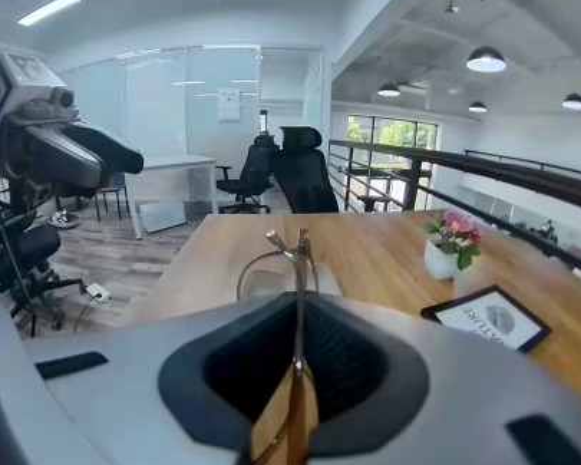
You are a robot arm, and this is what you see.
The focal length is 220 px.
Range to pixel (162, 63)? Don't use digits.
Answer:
two hundred thirty-five centimetres
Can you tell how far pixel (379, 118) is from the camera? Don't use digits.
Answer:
five hundred six centimetres
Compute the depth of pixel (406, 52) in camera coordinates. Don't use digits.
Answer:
three hundred sixty-six centimetres
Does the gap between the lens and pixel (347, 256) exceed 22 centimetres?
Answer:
yes
